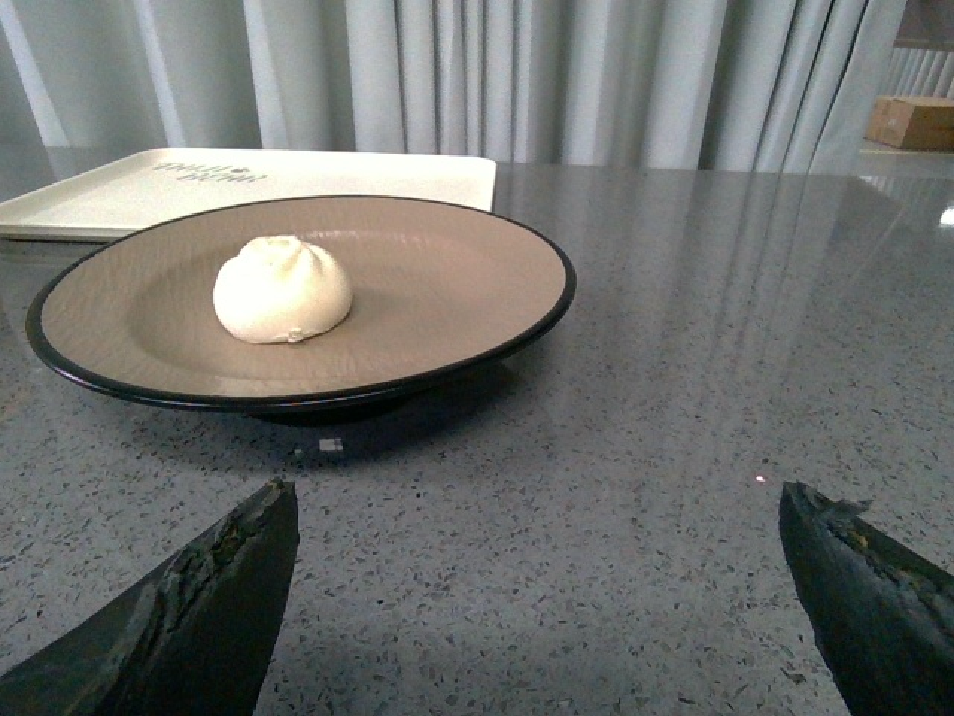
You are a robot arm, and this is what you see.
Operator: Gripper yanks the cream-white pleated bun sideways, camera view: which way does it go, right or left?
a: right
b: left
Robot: a: right
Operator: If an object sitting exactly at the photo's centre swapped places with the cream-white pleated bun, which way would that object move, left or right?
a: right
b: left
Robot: b: left
